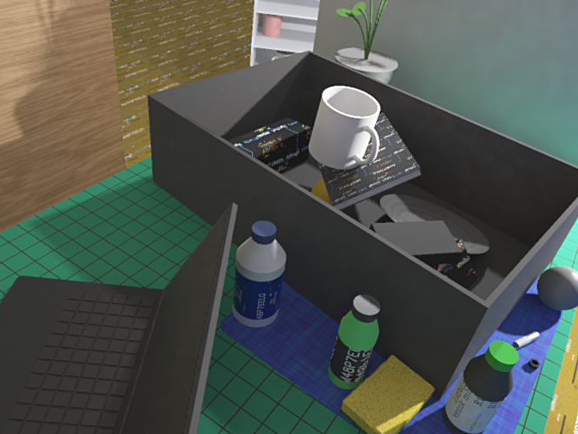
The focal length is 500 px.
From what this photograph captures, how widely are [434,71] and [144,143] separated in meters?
1.539

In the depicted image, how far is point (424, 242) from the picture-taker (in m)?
0.662

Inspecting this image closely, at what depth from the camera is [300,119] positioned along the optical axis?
1145 mm

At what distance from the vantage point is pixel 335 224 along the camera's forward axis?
623 mm

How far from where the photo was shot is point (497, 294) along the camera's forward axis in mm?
532

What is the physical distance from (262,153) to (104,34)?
100.7cm

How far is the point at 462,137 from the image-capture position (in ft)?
2.916

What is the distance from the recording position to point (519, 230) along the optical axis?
2.895ft

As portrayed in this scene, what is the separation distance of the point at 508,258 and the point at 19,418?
2.448ft

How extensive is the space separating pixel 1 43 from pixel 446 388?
138.8 centimetres

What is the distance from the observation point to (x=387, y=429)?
0.554m

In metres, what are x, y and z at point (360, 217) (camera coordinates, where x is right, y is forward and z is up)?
(0.128, 0.894, -0.001)

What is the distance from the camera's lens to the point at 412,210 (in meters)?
0.904

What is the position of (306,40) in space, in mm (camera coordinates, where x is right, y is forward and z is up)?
(83, 2370, 834)

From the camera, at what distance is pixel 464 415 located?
1.843 feet

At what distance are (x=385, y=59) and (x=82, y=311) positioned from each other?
0.875 metres

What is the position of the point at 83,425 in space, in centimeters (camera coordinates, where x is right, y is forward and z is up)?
(-21.9, 53.1, -22.2)

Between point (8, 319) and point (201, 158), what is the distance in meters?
0.342
